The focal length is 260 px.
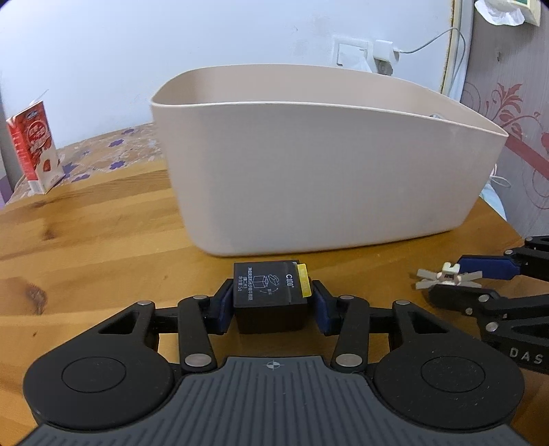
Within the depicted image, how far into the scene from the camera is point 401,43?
46.7 centimetres

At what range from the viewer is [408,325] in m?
0.073

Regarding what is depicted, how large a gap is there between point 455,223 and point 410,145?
13.2 cm

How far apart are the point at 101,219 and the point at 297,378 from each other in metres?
0.256

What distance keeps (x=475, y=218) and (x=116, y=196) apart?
0.432m

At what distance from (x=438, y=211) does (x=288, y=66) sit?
227mm

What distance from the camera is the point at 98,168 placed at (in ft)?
1.014

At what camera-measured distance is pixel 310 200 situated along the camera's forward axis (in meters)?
0.148

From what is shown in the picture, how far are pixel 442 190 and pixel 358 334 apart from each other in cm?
14.3

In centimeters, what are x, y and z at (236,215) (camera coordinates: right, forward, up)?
(-2.2, 15.1, 0.5)

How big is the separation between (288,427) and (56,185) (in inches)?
16.48

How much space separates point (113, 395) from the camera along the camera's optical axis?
40 mm

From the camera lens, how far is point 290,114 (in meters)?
0.106

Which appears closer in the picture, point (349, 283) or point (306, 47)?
point (349, 283)

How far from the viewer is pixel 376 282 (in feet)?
0.583

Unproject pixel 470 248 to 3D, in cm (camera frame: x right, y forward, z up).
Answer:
(20.3, 20.4, -2.5)

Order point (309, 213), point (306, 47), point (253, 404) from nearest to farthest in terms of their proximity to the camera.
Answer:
point (253, 404), point (309, 213), point (306, 47)

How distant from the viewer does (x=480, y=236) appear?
21.8 cm

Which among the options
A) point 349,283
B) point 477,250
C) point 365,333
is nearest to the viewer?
point 365,333

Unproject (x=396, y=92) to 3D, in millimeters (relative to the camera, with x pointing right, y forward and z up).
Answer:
(169, 286, 180)

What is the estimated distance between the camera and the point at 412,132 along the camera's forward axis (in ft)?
0.386

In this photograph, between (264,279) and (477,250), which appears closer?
(264,279)

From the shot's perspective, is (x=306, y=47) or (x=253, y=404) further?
(x=306, y=47)
